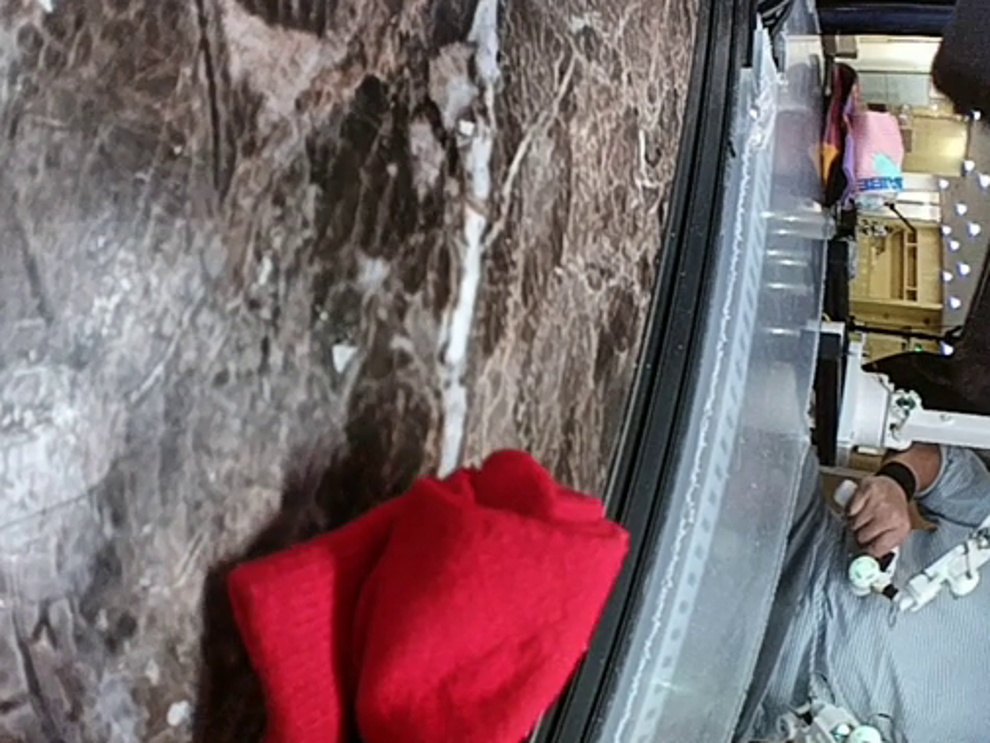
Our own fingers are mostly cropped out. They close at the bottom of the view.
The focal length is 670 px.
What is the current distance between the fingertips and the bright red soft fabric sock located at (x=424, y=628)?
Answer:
About 3.0cm.
